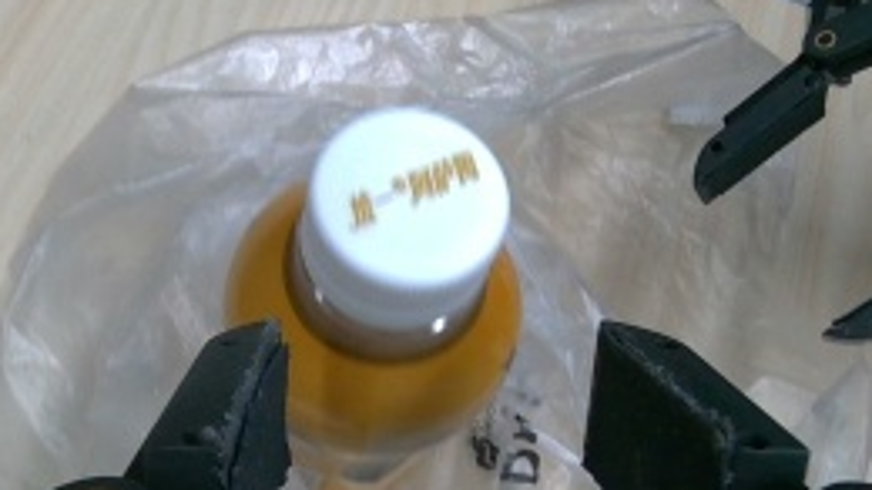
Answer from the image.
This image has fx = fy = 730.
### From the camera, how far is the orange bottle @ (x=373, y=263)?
Somewhere near 102mm.

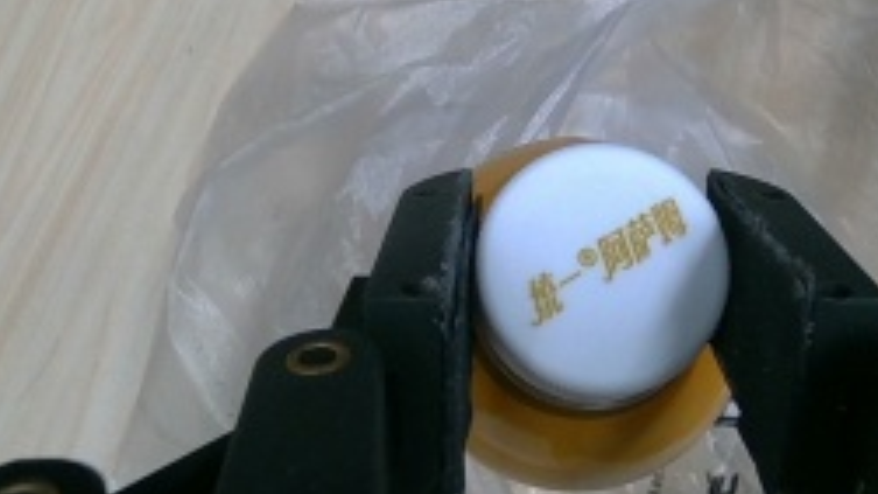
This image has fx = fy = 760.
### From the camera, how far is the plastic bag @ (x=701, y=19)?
Somewhere near 276mm.

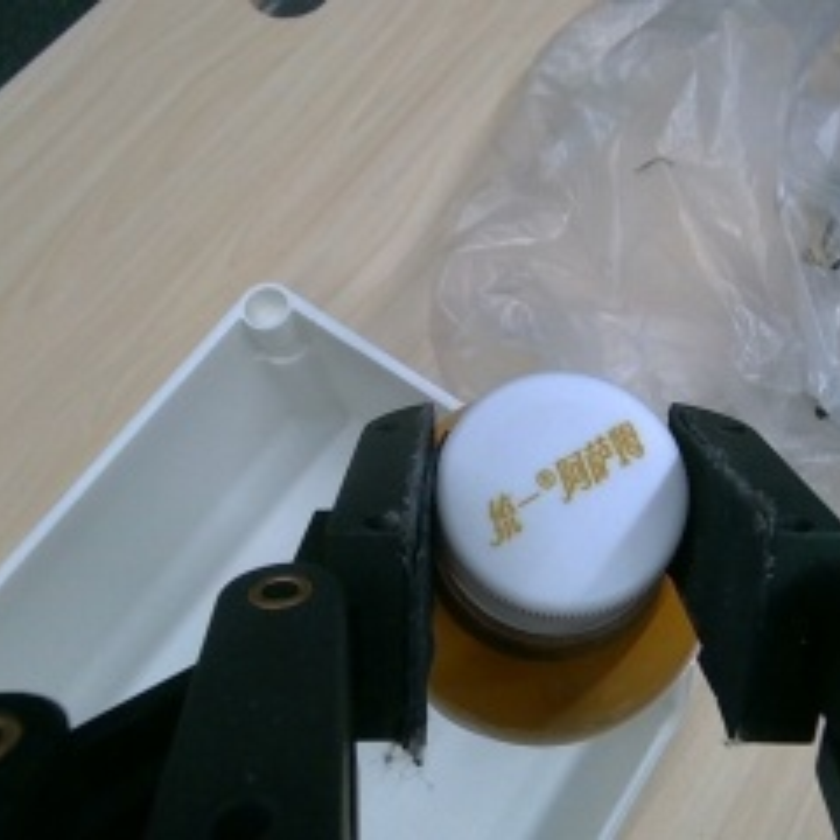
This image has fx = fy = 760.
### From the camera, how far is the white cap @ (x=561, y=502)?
Somewhere near 90mm.

